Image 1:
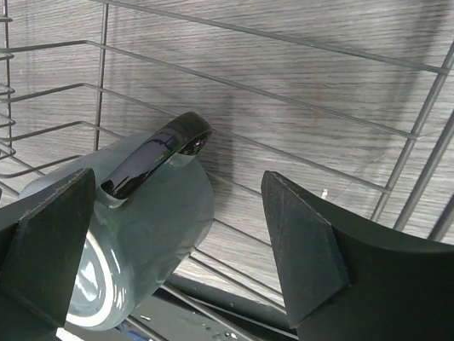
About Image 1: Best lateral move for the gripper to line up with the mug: left.
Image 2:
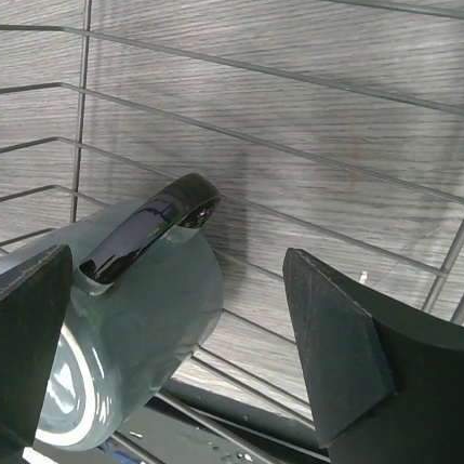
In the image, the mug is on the left.
